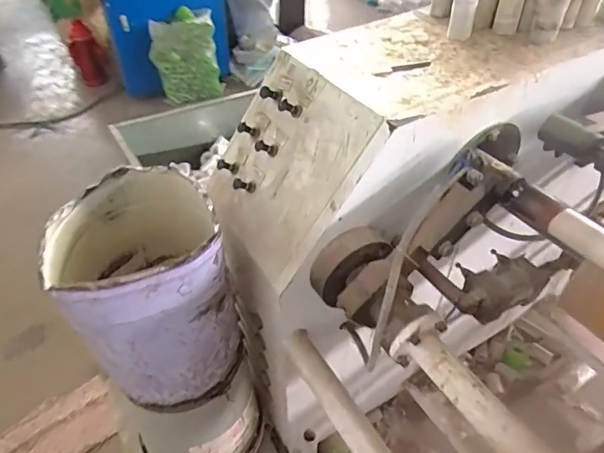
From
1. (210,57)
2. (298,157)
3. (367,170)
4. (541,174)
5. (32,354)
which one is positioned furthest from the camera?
(210,57)

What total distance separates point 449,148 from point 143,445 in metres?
1.01

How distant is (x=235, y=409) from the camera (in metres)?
0.98

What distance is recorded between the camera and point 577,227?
0.61 meters

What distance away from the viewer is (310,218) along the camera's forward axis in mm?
745

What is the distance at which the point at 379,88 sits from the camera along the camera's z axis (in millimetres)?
737

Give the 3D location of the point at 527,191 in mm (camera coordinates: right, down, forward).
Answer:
(304, -47, 653)

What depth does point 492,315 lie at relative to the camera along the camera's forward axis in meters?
0.75

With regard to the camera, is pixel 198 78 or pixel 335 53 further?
pixel 198 78

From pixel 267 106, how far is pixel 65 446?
1.10 meters

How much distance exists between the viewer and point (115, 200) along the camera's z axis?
2.768ft

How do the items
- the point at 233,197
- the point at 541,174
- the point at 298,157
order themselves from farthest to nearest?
the point at 541,174, the point at 233,197, the point at 298,157

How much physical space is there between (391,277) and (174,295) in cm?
32.4

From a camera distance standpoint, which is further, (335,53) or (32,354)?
(32,354)

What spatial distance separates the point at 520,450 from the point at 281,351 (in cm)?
43.5

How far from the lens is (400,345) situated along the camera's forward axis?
0.66m

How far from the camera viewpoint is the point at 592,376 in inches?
55.19

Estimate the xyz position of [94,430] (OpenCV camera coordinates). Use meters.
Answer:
(-0.586, 0.578, 1.289)

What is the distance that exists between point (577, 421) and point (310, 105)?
1232 mm

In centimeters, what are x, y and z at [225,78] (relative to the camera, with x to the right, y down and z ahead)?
(-45.4, -87.3, 272.9)

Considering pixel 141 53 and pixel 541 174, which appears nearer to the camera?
pixel 541 174

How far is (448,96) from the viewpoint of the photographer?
0.71 metres

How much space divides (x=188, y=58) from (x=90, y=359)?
1584mm
